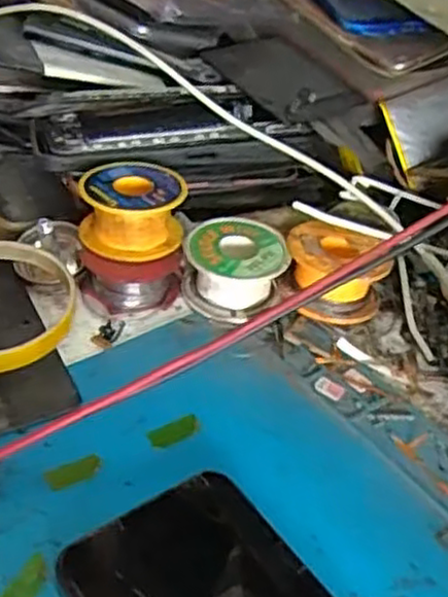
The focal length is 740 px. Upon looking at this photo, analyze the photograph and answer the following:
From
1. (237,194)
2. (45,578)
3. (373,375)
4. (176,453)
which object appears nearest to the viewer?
(45,578)

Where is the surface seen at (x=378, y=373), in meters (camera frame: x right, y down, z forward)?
(0.072, 0.034, 0.360)

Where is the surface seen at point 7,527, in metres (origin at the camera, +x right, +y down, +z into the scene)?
(-0.081, 0.085, 0.275)

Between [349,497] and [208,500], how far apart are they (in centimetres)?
51.9

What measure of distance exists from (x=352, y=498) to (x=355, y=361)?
77 mm

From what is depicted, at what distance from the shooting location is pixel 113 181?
1.217 feet

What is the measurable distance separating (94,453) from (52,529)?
3.8cm

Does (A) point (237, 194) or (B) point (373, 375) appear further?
(A) point (237, 194)

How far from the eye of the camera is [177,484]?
0.29 meters

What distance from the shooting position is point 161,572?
96.1cm

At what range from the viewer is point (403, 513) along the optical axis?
303 millimetres

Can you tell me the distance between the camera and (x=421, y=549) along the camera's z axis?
0.29 meters

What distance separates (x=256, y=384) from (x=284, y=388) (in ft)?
0.04

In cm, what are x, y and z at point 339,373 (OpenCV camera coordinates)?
(5.3, 3.4, 35.6)

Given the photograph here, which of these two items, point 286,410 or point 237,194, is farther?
point 237,194

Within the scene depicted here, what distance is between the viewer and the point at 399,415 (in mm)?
342

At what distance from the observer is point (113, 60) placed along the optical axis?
0.45 meters

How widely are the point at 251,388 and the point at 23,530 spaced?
12.0 cm

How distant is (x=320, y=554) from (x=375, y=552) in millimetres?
21

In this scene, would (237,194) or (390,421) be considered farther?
(237,194)

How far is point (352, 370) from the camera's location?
1.175 feet

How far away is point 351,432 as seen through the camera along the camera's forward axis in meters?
0.33

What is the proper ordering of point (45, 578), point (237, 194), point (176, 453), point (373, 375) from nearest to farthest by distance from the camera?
point (45, 578), point (176, 453), point (373, 375), point (237, 194)
